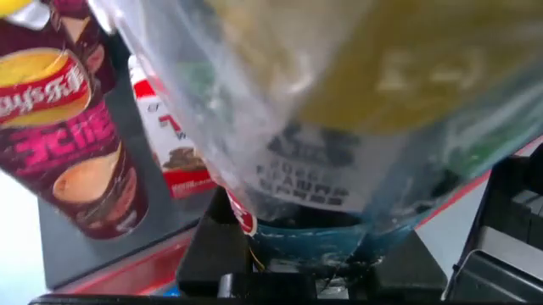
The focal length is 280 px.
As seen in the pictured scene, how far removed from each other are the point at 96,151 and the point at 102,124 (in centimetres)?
1.9

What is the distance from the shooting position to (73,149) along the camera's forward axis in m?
0.168

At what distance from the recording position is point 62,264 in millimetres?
228

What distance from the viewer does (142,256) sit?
0.244 meters

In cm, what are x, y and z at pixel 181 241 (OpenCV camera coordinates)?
(-8.4, 8.1, 25.9)

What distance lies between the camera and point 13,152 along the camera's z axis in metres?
0.152

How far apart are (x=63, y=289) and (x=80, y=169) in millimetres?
121

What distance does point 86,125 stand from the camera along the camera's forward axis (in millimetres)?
166

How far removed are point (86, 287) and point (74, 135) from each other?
14.2 cm

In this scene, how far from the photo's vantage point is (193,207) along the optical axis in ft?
0.903

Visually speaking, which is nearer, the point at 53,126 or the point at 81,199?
the point at 53,126

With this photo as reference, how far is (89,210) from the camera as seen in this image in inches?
8.27

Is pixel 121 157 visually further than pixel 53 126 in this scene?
Yes

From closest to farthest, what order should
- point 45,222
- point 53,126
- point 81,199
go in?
point 53,126
point 81,199
point 45,222

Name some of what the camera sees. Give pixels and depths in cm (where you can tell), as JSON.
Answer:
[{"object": "held can", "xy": [340, 127]}, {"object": "maroon can", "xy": [76, 135], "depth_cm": 16.5}]

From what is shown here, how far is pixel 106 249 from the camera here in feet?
0.787

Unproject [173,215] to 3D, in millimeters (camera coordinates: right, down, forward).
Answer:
(-95, 58, 267)
